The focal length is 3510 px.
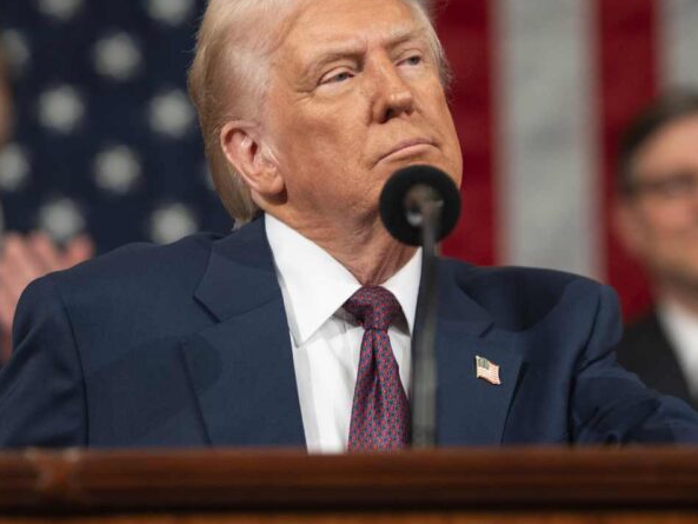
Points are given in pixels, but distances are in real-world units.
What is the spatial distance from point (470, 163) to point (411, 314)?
4.49 m

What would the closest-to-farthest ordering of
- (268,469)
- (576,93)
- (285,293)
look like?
1. (268,469)
2. (285,293)
3. (576,93)

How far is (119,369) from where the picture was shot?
4.19 metres

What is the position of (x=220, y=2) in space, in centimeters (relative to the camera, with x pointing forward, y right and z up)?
(484, -18, 36)

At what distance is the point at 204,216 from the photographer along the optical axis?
28.6 ft

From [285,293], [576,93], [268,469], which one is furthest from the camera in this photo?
[576,93]

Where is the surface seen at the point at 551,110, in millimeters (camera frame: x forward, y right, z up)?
(9010, 520, 390)

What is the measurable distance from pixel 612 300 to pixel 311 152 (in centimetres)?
45

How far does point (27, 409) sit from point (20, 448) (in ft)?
0.15

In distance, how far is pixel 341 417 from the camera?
168 inches

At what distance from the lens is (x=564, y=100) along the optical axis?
8994 mm

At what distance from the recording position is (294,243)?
466 cm

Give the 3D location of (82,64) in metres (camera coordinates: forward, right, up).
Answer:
(8.68, -0.66, 0.49)

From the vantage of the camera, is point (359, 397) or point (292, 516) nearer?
point (292, 516)

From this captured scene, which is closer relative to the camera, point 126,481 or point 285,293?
point 126,481

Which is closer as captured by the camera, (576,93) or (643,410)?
(643,410)

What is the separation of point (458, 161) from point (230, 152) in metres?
0.45

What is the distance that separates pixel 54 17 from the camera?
8685mm

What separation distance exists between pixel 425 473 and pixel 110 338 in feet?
4.72

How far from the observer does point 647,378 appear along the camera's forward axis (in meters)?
8.03

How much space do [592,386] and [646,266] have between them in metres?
4.51

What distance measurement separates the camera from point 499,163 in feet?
29.5

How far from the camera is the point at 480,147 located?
29.5ft
